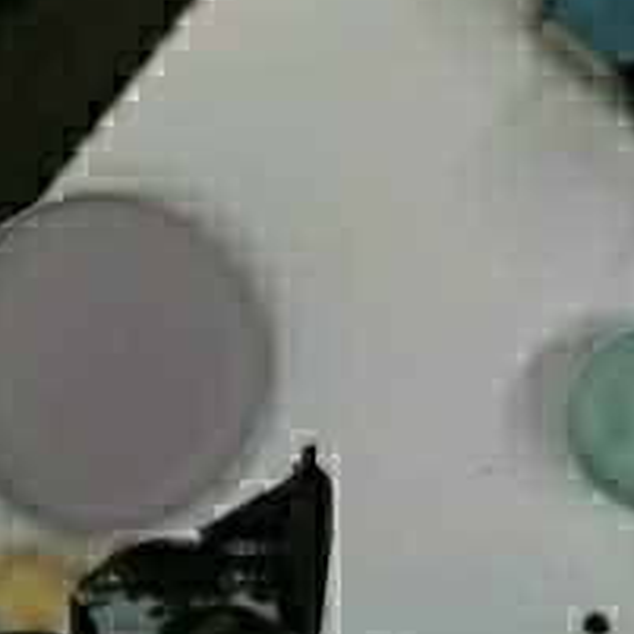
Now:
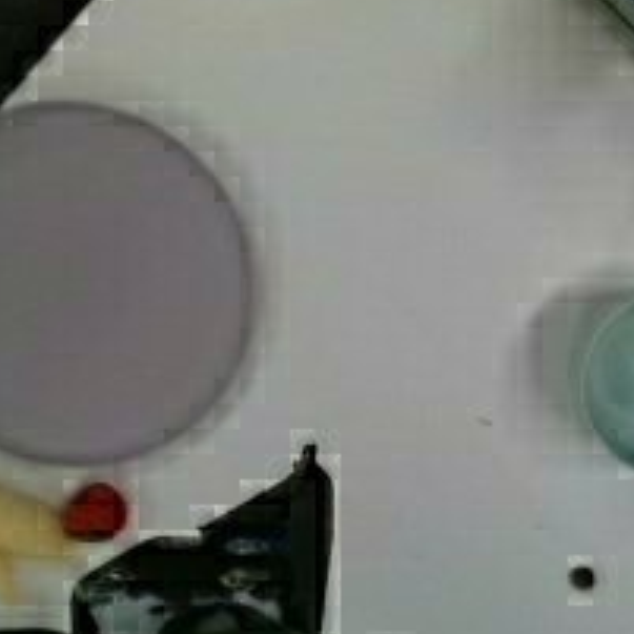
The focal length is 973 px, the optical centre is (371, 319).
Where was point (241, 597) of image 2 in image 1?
on the gripper
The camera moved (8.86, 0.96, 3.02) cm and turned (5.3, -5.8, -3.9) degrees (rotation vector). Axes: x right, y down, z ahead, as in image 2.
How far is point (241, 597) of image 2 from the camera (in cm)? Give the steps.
In image 1: it moves with the camera, so can't triangulate
Depth ≈ 11.0 cm
